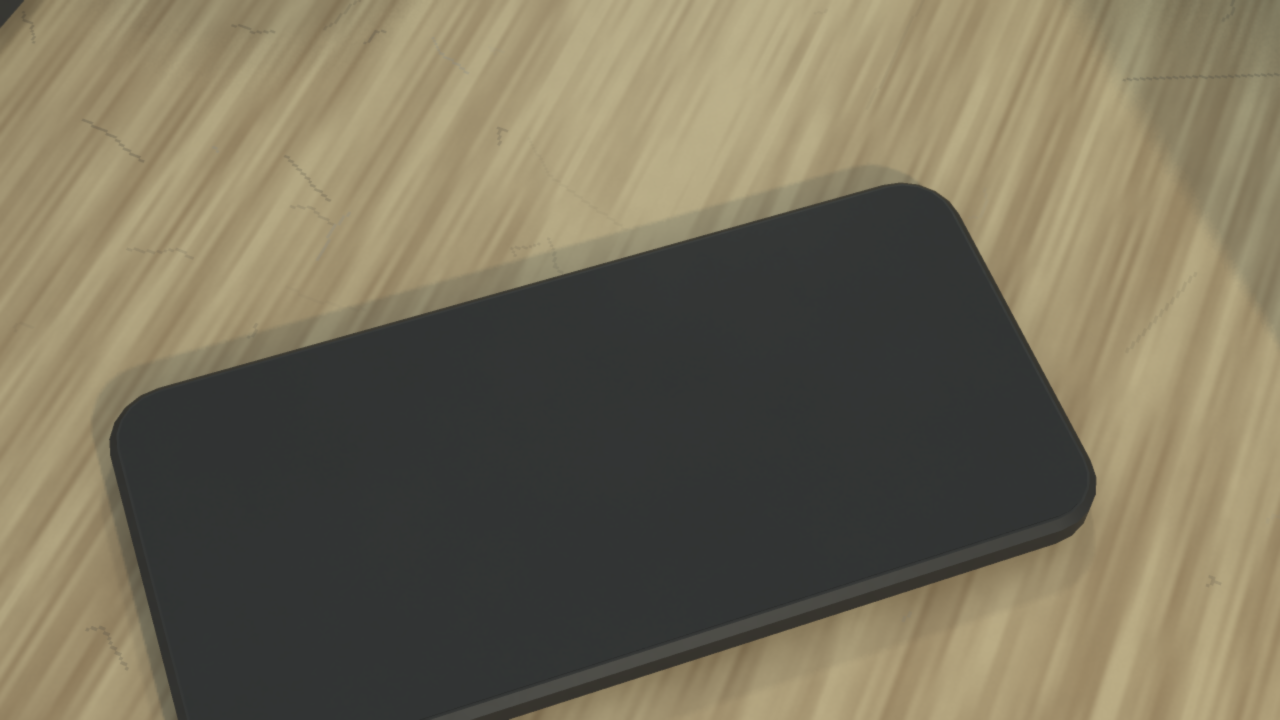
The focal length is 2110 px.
Question: What's the depth of the phone located at [596, 472] in this frame?
(1) 36.4 centimetres
(2) 67.7 centimetres
Answer: 1

Question: Depth reading at the spot at [730, 613]?
(1) 72.5 centimetres
(2) 17.0 centimetres
(3) 8.2 centimetres
(4) 35.1 centimetres
Answer: 4

Question: How far back from the lens is the spot at [452, 345]?
(1) 14.7 centimetres
(2) 23.5 centimetres
(3) 60.6 centimetres
(4) 37.8 centimetres
Answer: 4

Question: I'd like the distance from the camera to the spot at [901, 565].
(1) 35.6 centimetres
(2) 179.3 centimetres
(3) 61.0 centimetres
(4) 104.6 centimetres
Answer: 1

Question: Tell me the distance from the camera to the spot at [756, 610].
(1) 35.1 centimetres
(2) 57.4 centimetres
(3) 21.5 centimetres
Answer: 1

Question: What's the straight distance from the spot at [452, 345] over to the phone located at [596, 472]?
(1) 1.5 centimetres
(2) 2.3 centimetres
(3) 3.7 centimetres
Answer: 3

Question: Compute the norm of the vector from the spot at [941, 371] to the spot at [290, 649].
(1) 5.9 centimetres
(2) 12.4 centimetres
Answer: 2

Question: 20 centimetres: is the spot at [541, 470] farther than that from the camera?
(1) Yes
(2) No
Answer: 1

